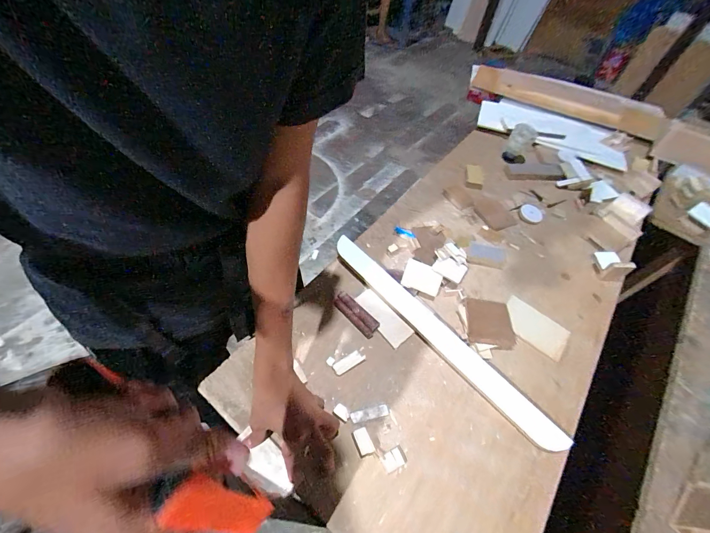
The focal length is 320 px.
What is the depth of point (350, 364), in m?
0.56
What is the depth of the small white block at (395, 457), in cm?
49.2
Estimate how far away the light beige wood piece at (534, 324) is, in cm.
64.1
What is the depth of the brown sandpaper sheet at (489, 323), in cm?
62.5
